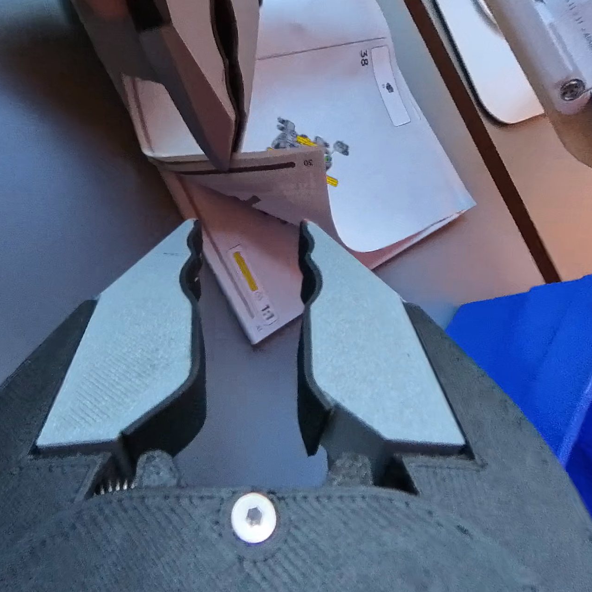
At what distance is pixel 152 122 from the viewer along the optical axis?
185mm

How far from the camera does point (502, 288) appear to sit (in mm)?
298

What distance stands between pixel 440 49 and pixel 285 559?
35.6cm

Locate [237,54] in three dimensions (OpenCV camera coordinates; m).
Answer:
(-0.024, -0.096, 0.137)

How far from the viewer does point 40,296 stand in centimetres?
16.1

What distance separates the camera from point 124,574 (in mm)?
46

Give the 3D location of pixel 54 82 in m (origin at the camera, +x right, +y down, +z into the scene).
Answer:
(-0.124, -0.110, 0.168)

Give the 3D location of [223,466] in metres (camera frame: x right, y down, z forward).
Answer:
(-0.039, 0.084, 0.195)

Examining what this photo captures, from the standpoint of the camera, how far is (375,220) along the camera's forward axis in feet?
0.809

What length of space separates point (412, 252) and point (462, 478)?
21.4 centimetres

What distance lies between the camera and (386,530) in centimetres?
5.4

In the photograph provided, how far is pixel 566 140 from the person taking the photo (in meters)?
0.258

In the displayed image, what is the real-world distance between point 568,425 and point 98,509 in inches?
6.36

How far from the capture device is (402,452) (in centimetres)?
6.8

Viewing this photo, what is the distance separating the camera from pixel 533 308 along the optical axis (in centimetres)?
21.9
